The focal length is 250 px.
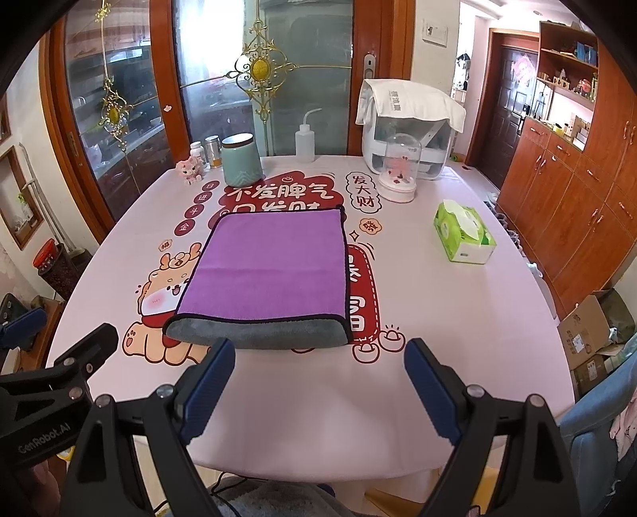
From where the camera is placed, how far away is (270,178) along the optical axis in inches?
26.49

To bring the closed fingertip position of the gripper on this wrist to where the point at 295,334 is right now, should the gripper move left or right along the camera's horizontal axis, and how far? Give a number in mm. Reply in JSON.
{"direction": "left", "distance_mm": 34}

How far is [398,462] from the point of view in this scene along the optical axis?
228 mm

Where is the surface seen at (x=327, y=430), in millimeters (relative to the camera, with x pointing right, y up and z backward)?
(11, -198, -262)

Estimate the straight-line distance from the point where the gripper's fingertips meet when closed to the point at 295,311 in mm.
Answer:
250

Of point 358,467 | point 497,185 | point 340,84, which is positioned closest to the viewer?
point 358,467

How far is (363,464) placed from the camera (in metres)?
0.23

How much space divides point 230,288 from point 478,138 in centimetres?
356.1

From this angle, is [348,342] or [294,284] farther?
[294,284]

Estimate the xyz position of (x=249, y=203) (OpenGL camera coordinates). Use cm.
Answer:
(-17.6, 17.7, -58.3)

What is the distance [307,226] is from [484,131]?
3366mm

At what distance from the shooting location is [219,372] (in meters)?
0.10

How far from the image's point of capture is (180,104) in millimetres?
612

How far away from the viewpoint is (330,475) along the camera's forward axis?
222mm

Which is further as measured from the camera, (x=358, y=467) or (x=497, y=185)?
(x=497, y=185)

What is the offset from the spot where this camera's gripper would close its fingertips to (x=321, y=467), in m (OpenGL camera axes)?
(0.002, -0.201, -0.100)

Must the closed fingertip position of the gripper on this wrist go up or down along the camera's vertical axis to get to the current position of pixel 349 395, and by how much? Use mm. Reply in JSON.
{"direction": "down", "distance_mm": 126}

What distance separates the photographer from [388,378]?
1.009 ft

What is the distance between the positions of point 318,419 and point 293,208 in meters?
0.45

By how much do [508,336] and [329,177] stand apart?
0.61m

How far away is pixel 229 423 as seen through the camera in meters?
0.26

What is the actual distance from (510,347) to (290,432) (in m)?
0.39

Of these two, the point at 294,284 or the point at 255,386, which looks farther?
the point at 294,284

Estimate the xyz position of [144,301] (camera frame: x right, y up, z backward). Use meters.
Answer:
(-0.340, -0.054, -0.384)

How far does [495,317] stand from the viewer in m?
0.36

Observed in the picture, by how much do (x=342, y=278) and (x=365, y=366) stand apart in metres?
0.16

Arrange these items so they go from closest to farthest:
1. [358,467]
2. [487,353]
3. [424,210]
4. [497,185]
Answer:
[358,467] → [487,353] → [424,210] → [497,185]
